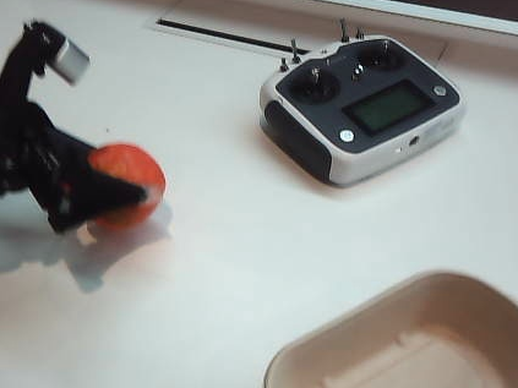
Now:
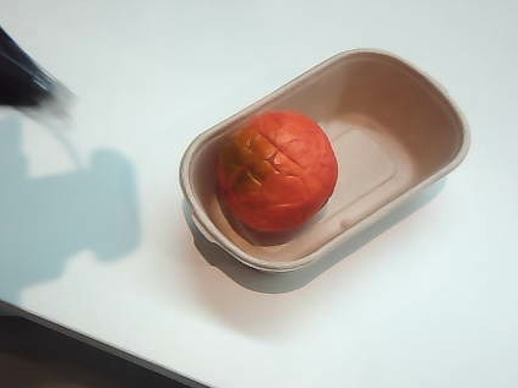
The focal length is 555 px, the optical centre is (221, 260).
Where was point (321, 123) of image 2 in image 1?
[403, 334]
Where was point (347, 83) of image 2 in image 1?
[429, 299]
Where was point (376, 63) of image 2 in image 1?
[459, 282]
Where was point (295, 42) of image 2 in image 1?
[375, 253]
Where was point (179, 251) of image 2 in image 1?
out of view
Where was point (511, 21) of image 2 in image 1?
out of view
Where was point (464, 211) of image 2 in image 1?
out of view
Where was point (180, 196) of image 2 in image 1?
out of view
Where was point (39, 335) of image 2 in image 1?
out of view
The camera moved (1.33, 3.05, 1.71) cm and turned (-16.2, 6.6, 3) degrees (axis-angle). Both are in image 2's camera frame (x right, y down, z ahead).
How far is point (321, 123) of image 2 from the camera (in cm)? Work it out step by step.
In image 1: (403, 334)
Lens distortion: small
With the camera's turn undone = (403, 334) rotated by (16.2, -6.6, -3) degrees = (334, 168)
Shift in y = 168 − 123 = 45 px
Pixels from centre = 168 − 260 = -92 px
Depth = (focal length × move down − pixels from centre × move ahead) / shift = (555 × 3.05 − (-92) × 1.71) / 45 = (1692.75 − (-157.32)) / 45 = 1850.07 / 45 = 41.1 cm
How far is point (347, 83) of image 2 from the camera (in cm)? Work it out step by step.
In image 1: (429, 299)
Lens distortion: small
With the camera's turn undone = (429, 299) rotated by (16.2, -6.6, -3) degrees = (360, 132)
Shift in y = 132 − 83 = 49 px
Pixels from centre = 132 − 260 = -128 px
Depth = (focal length × move down − pixels from centre × move ahead) / shift = (555 × 3.05 − (-128) × 1.71) / 49 = (1692.75 − (-218.88)) / 49 = 1911.63 / 49 = 39.0 cm
